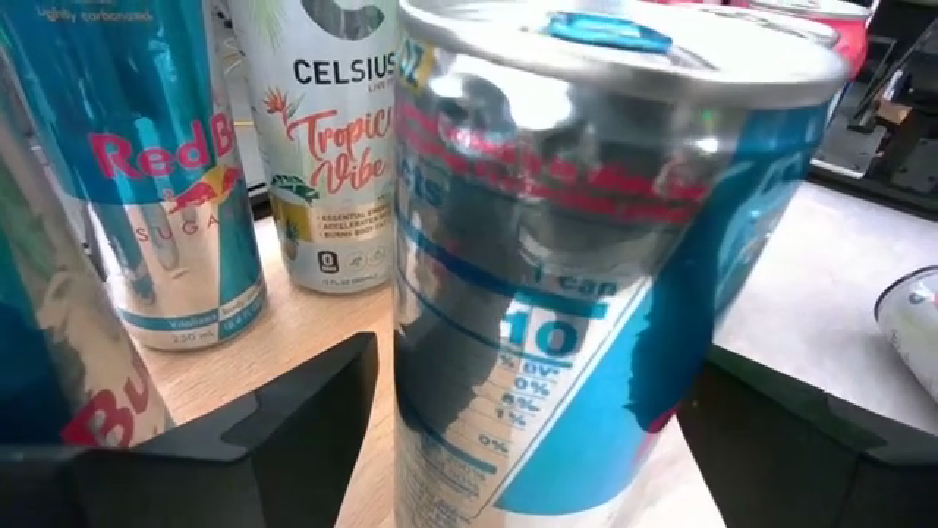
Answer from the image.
Operator: For the blue-and-silver soda can near (610, 129) to end up horizontally centred in the image, which way sideways does it need to move?
A. right
B. left
Robot: B. left
Operator: Would moving the drink can near (906, 302) left or right bring it to the horizontal centre of the image?
A. right
B. left
Robot: B. left
Operator: For the blue-and-silver soda can near (610, 129) to reach the drink can near (906, 302), which vertical direction in the image does it need to move?
A. up
B. down
Robot: B. down
Operator: In this wrist-camera image, is the blue-and-silver soda can near (610, 129) closer to the camera than the drink can near (906, 302) or farther from it?
A. closer
B. farther
Robot: A. closer
